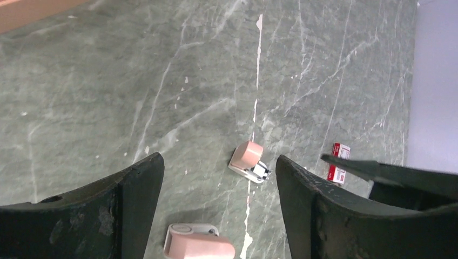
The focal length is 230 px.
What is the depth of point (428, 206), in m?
0.195
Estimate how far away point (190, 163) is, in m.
0.253
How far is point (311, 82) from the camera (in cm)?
37.7
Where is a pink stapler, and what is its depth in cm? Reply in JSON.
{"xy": [194, 241], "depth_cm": 21.9}
